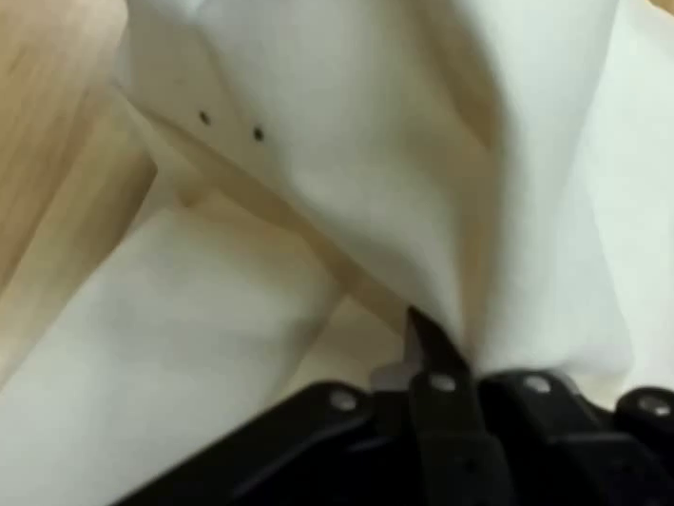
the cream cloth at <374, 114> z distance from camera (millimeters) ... 150
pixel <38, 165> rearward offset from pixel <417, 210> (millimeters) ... 86
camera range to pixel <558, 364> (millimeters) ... 141
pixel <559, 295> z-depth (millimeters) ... 142
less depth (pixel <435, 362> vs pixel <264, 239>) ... pixel <435, 362>
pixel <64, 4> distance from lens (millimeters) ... 264
